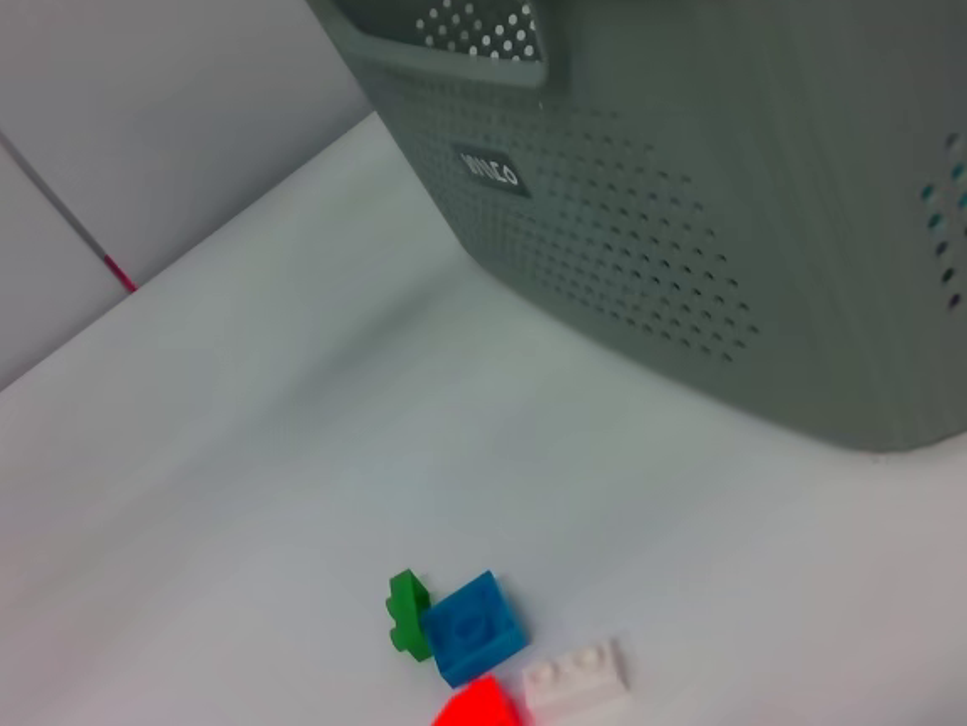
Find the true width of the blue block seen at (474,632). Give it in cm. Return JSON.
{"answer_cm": 3.2}
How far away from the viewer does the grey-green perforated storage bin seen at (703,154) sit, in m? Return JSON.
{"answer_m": 0.282}
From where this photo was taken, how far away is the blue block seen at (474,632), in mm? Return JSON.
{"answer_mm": 366}
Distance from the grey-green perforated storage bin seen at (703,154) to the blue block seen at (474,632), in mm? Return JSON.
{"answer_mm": 188}
